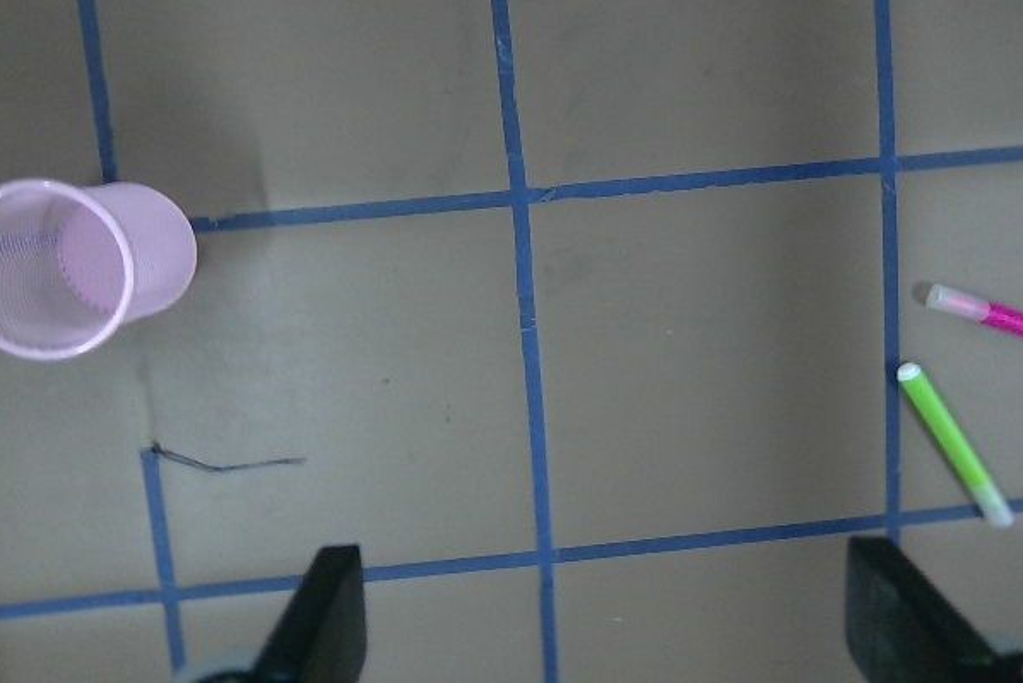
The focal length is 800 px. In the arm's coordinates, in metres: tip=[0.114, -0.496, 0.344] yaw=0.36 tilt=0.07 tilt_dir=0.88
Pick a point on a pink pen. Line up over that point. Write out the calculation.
Pink pen: at (945, 298)
Going straight down, the gripper lands at: (529, 321)
Offset right in the picture ≈ 0.273 m
Offset up in the picture ≈ 0.007 m
Picture right, in the arm's axes = (cos(yaw), sin(yaw)) = (cos(0.36), sin(0.36)) = (0.936, 0.352)
Picture up, in the arm's axes = (-sin(yaw), cos(yaw)) = (-0.352, 0.936)
Move = offset right × picture right + offset up × picture up = 0.273 × (0.936, 0.352) + 0.007 × (-0.352, 0.936) = (0.253, 0.103) m
Target = tip + move = (0.114, -0.496) + (0.253, 0.103) = (0.367, -0.393) m
Length of the move = √(0.253² + 0.103²) = 0.273 m
Lined up before moving (within 0.02 m)? 0.273 ≥ 0.02, so no
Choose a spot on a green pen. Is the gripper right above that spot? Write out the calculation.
Green pen: at (916, 382)
Going straight down, the gripper lands at: (529, 321)
Offset right in the picture ≈ 0.252 m
Offset up in the picture ≈ -0.047 m
Picture right, in the arm's axes = (cos(yaw), sin(yaw)) = (cos(0.36), sin(0.36)) = (0.936, 0.352)
Picture up, in the arm's axes = (-sin(yaw), cos(yaw)) = (-0.352, 0.936)
Move = offset right × picture right + offset up × picture up = 0.252 × (0.936, 0.352) + (-0.047) × (-0.352, 0.936) = (0.252, 0.045) m
Target = tip + move = (0.114, -0.496) + (0.252, 0.045) = (0.366, -0.451) m
Length of the move = √(0.252² + 0.045²) = 0.256 m
Lined up (within 0.02 m)? 0.256 ≥ 0.02, so no
